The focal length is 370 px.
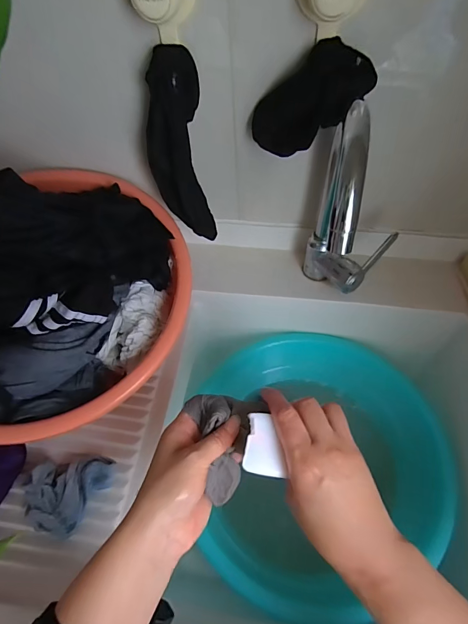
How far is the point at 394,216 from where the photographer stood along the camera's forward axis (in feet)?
1.849

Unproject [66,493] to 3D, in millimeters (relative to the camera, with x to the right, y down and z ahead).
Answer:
(-182, 197, 399)

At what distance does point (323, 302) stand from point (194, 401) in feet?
1.279

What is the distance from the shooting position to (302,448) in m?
0.299

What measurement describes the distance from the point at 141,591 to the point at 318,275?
0.450 metres

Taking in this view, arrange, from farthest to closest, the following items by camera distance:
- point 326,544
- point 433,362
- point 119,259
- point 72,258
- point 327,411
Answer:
point 433,362, point 119,259, point 72,258, point 327,411, point 326,544

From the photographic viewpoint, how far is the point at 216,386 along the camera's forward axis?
603mm

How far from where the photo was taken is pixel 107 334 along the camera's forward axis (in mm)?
442

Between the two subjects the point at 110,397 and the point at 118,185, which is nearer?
the point at 110,397

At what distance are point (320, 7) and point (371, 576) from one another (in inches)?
17.81

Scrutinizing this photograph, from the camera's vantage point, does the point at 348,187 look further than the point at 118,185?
No

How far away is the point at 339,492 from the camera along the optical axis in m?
0.283

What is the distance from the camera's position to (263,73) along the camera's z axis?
1.376ft

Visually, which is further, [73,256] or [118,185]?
[118,185]

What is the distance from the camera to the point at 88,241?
407 millimetres

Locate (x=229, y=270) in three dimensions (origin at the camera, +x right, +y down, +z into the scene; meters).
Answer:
(-0.008, -0.073, 0.642)

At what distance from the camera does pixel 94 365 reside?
443 mm

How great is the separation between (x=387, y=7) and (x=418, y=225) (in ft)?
1.864

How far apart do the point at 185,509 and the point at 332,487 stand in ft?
0.388

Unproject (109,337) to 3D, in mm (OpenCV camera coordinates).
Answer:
(-153, 31, 453)

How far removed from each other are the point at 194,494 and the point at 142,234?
12.26 inches

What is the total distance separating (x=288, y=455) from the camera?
1.001 ft

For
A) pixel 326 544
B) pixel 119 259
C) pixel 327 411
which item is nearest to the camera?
pixel 326 544
